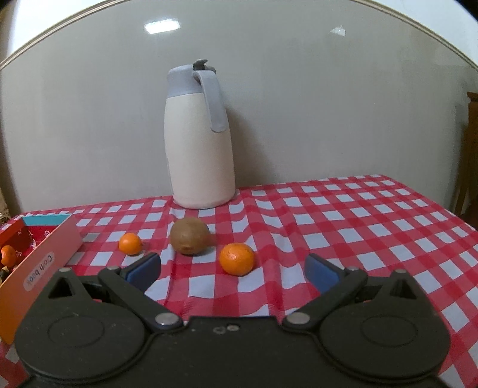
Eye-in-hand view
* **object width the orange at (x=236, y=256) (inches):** 1.5
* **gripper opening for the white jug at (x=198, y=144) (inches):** 4.5
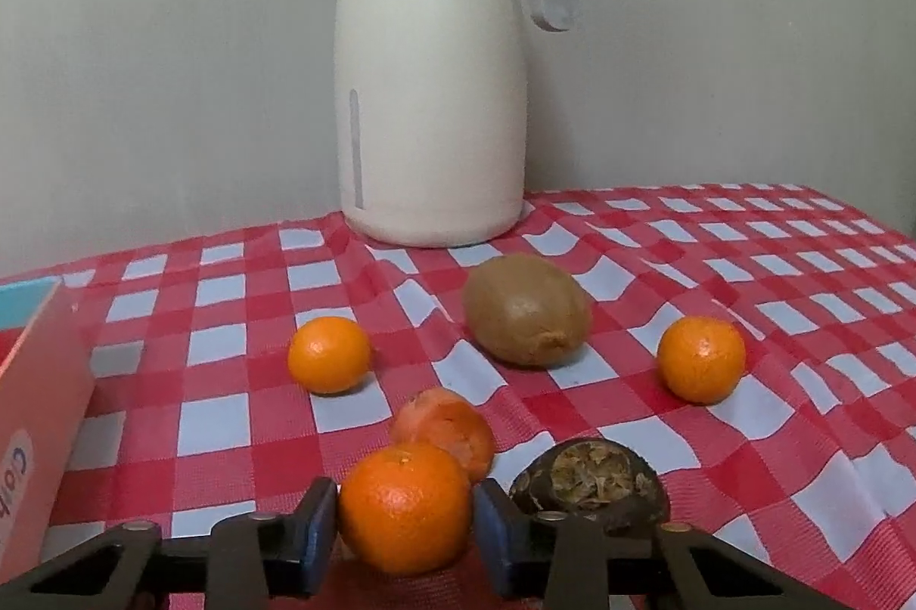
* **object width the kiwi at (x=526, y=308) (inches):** 2.1
